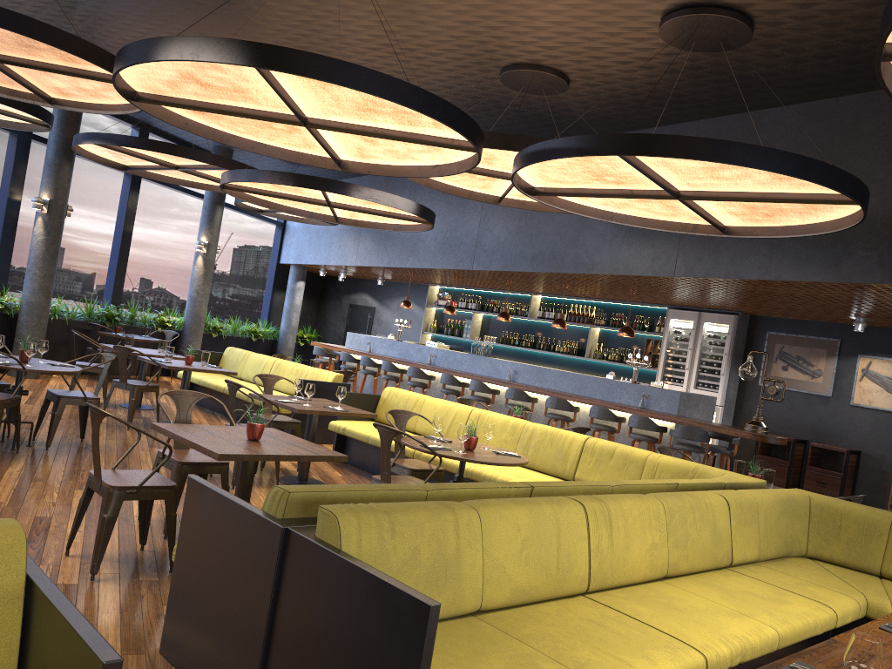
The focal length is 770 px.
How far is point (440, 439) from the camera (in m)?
6.306
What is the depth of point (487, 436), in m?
6.188
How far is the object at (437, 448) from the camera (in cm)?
584.1
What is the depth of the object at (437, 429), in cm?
614.6
